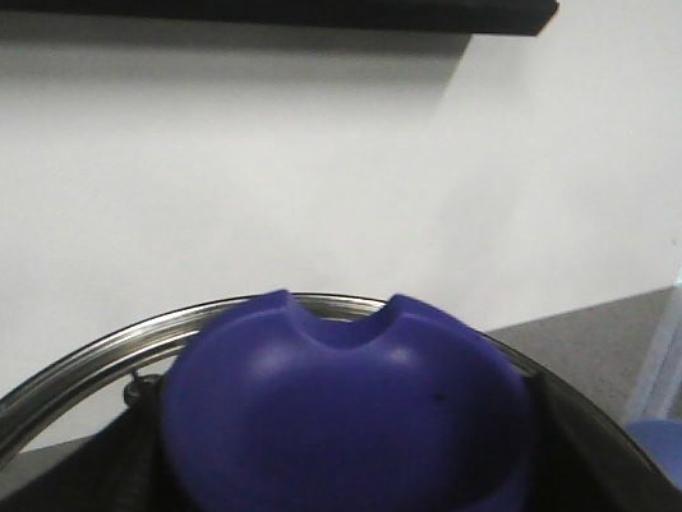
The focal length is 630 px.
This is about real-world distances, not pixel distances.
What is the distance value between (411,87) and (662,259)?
1.445 ft

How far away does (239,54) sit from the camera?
392mm

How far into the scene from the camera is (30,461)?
74 mm

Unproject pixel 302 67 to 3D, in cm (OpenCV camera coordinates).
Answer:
(-2.6, -12.5, 41.5)

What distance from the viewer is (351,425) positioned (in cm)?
11.2

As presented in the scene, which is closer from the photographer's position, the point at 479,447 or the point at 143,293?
the point at 479,447

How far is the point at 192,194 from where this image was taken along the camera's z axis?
41.7 cm

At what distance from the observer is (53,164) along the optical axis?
1.207 ft

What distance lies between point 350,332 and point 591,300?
25.30 inches

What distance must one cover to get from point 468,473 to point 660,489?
31mm

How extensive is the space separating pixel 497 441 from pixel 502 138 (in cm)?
45.3

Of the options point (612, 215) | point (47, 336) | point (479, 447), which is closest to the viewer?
point (479, 447)

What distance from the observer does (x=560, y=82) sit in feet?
1.735

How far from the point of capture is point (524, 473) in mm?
99

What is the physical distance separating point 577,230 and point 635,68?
162 mm

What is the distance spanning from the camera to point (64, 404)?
16.5cm

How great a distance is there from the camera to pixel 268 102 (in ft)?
1.359

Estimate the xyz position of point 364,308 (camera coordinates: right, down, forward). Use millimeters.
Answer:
(7, 15, 186)

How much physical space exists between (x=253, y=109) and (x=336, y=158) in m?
0.076

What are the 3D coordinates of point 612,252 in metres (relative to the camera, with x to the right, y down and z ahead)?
(0.294, -0.004, 0.677)

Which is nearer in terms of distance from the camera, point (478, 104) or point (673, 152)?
point (478, 104)

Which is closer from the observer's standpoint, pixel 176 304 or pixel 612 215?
pixel 176 304

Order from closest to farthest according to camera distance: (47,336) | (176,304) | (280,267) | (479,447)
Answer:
1. (479,447)
2. (47,336)
3. (176,304)
4. (280,267)
